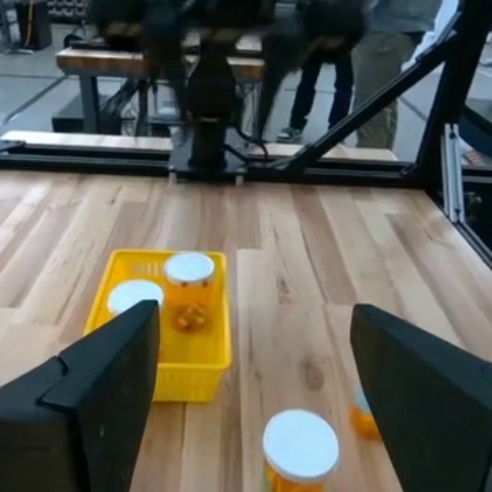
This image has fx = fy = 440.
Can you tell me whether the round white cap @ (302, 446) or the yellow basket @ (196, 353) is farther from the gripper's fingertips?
the yellow basket
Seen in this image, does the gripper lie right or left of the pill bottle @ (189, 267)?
right
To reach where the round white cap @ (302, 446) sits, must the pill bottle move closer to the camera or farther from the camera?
closer
